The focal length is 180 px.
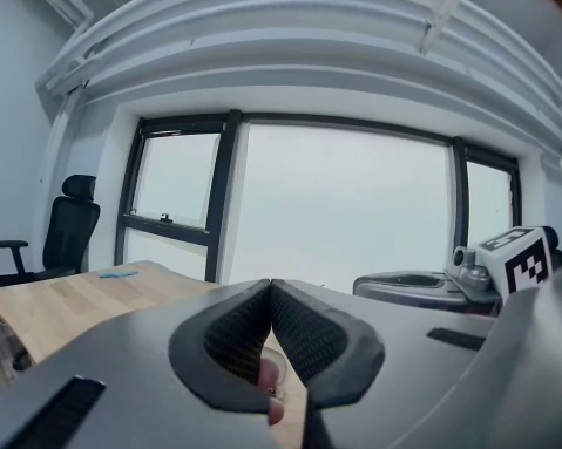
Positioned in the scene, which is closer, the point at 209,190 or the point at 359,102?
the point at 359,102

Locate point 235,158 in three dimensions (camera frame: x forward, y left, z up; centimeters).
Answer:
(107.3, 29.7, 42.7)

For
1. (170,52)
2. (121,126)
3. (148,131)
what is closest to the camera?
(170,52)

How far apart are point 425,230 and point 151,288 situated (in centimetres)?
154.7

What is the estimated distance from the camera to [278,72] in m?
0.75

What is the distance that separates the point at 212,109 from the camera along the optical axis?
1018 millimetres

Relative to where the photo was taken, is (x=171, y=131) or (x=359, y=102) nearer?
(x=359, y=102)

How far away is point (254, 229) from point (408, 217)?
1.01m

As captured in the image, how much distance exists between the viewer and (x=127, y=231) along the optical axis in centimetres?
118.9

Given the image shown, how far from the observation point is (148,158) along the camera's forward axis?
1166mm

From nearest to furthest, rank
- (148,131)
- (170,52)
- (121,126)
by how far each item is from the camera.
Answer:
1. (170,52)
2. (121,126)
3. (148,131)

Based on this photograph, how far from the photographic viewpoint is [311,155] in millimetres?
1079

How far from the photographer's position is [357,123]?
998 mm

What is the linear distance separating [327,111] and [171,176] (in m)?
1.20

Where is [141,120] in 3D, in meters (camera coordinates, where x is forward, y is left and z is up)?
(1.090, 1.205, 0.872)

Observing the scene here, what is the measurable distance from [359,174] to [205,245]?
1077mm

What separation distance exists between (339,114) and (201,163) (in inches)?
39.18

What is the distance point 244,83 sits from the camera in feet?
2.50

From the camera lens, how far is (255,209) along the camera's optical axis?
3.682 ft

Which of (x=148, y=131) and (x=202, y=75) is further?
(x=148, y=131)

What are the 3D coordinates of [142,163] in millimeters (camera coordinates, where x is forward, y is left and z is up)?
(1168, 1158, 481)

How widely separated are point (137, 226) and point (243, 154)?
1011mm

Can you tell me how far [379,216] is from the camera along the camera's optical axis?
1.06 m
